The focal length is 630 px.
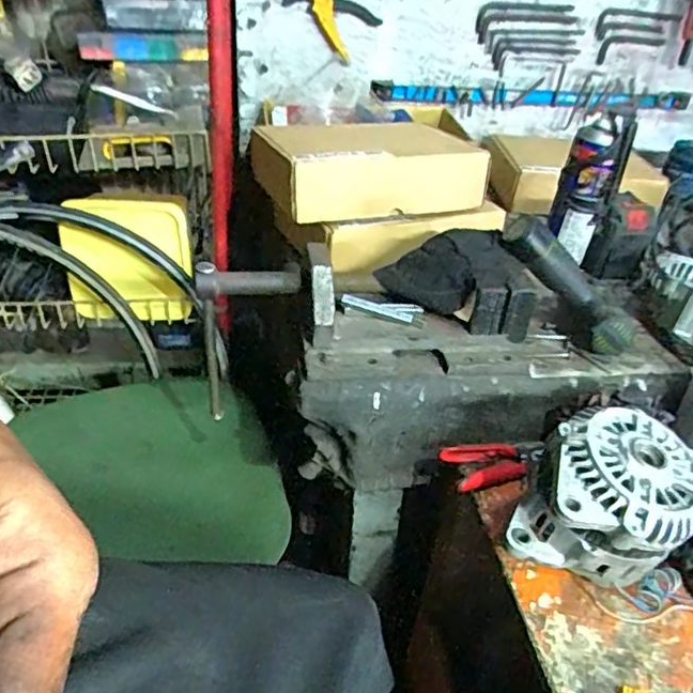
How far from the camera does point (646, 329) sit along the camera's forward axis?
0.83 meters

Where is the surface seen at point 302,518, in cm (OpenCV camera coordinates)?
(-7.8, 30.7, 110.6)

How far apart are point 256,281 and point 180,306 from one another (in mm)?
411

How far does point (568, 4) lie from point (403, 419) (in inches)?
36.83

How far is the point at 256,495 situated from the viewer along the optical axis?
88.2cm

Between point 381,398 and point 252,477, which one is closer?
point 381,398

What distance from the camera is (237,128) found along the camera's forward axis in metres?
1.23

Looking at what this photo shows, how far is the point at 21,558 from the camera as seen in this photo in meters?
0.19

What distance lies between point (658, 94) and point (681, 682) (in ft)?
3.85

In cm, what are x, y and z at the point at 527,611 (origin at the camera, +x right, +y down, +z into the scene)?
(16.5, 24.2, 55.6)

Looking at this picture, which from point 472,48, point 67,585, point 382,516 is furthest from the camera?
point 472,48

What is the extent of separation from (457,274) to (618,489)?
0.30 meters

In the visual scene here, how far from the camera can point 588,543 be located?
1.728 ft

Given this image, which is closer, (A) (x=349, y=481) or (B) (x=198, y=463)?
(A) (x=349, y=481)

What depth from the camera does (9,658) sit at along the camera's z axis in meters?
0.17

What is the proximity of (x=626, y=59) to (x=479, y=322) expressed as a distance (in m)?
0.84

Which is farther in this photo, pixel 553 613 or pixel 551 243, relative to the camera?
pixel 551 243

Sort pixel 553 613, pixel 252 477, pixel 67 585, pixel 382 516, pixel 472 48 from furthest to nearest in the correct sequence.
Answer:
pixel 472 48, pixel 252 477, pixel 382 516, pixel 553 613, pixel 67 585

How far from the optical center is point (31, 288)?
109.9 cm

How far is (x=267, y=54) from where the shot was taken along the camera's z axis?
45.61 inches

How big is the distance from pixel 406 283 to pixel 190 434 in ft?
1.42

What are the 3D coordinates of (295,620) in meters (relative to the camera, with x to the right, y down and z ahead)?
(-0.038, 0.208, 0.465)

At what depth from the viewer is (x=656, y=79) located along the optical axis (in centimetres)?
129.9
